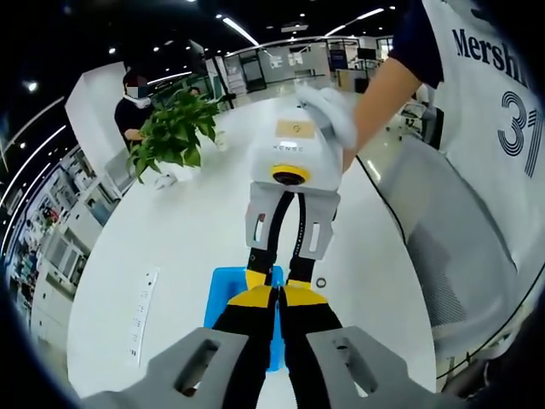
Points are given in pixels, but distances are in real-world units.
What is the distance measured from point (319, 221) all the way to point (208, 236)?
342 millimetres

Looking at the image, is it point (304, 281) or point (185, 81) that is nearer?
point (304, 281)

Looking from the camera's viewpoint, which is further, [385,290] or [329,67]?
[329,67]

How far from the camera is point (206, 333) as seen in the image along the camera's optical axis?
2.02 inches

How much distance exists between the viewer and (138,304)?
29.7 cm

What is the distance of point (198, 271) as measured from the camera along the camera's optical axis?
35.0cm

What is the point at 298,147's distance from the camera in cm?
10.3

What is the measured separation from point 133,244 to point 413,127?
10.088 ft

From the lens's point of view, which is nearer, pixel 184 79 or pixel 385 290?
pixel 385 290

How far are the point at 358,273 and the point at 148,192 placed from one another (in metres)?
0.870

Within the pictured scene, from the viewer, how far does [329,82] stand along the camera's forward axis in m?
4.279

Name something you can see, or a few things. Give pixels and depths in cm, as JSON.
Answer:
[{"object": "potted plant", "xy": [174, 128], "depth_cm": 46.0}]

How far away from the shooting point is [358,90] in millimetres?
3812

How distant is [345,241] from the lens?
1.078 ft

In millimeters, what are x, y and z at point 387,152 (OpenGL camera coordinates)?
(1380, 648, -1830)

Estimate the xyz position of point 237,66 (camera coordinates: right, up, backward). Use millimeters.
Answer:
(-1333, 4783, -4784)

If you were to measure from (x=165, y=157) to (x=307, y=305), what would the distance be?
588mm

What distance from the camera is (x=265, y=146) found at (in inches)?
4.27
